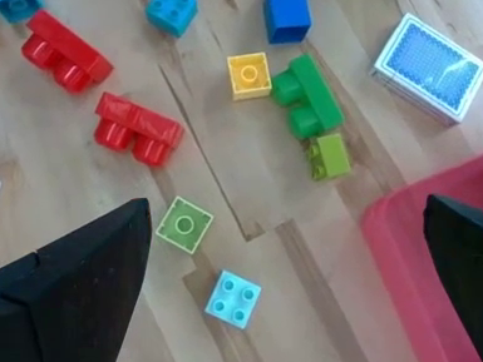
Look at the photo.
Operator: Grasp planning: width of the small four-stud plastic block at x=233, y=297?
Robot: 3.1 centimeters
